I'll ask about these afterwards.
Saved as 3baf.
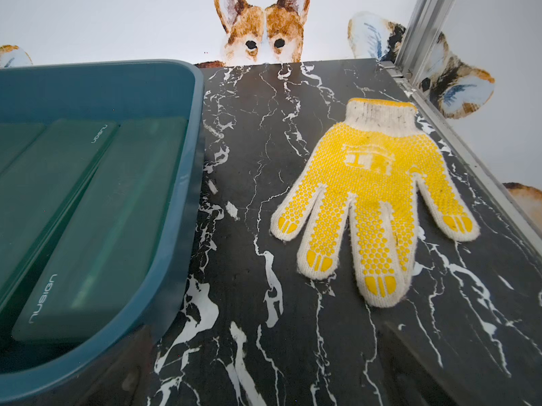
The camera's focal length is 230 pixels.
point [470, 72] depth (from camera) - 0.326 m
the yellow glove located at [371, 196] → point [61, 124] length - 0.308 m
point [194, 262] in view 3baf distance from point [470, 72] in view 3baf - 0.427 m
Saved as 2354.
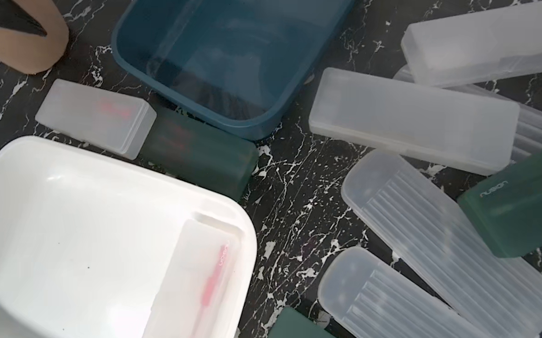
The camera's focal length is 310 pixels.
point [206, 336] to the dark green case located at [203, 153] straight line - 0.196 m
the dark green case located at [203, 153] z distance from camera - 0.375 m
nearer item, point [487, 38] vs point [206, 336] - point [206, 336]
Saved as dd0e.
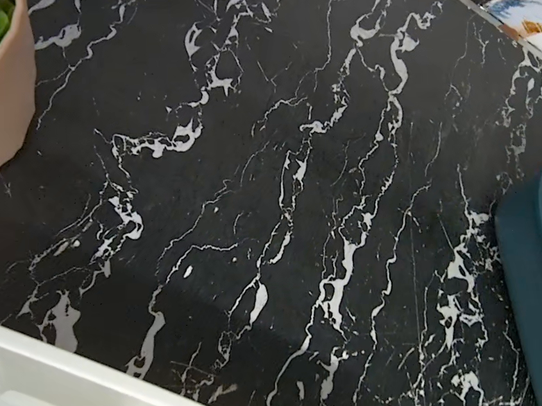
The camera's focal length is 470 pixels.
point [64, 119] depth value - 0.325 m
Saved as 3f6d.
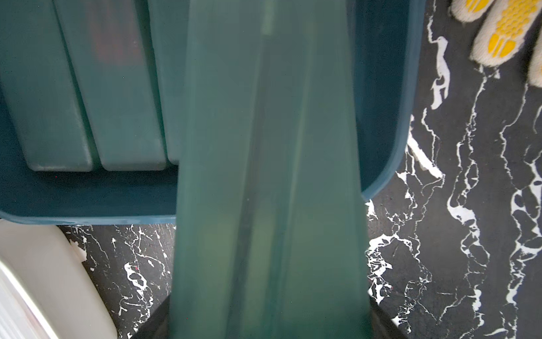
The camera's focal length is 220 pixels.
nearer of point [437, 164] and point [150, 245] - point [437, 164]
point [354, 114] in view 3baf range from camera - 0.274 m
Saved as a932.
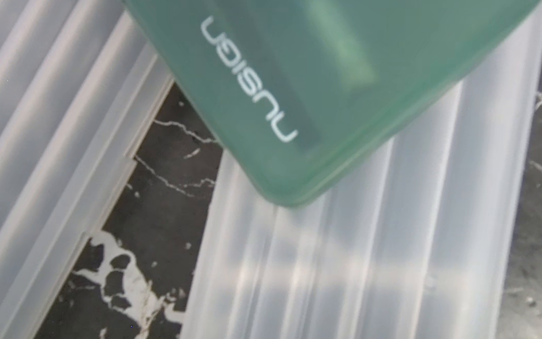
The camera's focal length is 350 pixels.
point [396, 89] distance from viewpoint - 0.066 m
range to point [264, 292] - 0.098 m
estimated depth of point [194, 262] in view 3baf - 0.176 m
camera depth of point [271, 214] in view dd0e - 0.350 m
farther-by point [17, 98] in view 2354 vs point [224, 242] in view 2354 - 0.129 m
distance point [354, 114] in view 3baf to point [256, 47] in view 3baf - 0.228 m
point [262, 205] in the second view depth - 0.372 m
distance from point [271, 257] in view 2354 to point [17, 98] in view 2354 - 0.467 m
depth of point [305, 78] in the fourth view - 0.082 m
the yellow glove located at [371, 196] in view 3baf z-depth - 0.203 m
